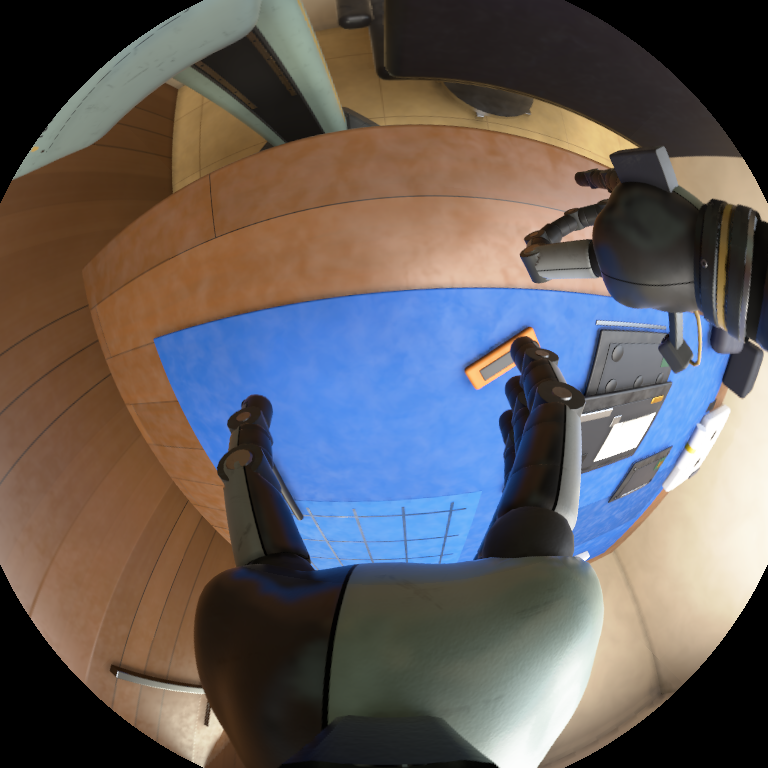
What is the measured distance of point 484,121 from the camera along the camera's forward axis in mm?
623

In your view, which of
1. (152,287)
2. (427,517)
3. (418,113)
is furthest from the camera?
(418,113)

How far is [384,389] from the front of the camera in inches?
15.92

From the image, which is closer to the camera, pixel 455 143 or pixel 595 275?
pixel 595 275

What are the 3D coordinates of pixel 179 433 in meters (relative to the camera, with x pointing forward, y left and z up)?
(0.482, 0.504, -0.122)

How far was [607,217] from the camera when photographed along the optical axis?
6.9cm

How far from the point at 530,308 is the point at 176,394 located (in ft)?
2.229

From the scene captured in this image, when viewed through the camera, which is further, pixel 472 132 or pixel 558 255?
pixel 472 132

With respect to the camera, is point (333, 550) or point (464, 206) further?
point (333, 550)

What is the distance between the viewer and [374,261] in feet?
1.037

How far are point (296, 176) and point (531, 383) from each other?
370 mm

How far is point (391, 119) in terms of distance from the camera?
2.139ft

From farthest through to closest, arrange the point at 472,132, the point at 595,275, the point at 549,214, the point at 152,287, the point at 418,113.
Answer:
1. the point at 418,113
2. the point at 152,287
3. the point at 549,214
4. the point at 472,132
5. the point at 595,275

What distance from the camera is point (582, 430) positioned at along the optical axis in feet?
1.379

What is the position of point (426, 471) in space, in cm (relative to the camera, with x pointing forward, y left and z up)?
(50.0, -8.7, -18.0)

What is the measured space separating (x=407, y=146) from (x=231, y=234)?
27.7cm

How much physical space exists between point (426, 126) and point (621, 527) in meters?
1.909

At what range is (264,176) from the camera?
0.247 meters

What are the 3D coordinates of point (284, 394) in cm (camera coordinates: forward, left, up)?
(41.1, 16.8, -1.8)

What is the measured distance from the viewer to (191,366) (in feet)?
1.260

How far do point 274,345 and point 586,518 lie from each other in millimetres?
1193

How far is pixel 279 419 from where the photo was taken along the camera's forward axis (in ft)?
1.435

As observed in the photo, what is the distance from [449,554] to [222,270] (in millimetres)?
987
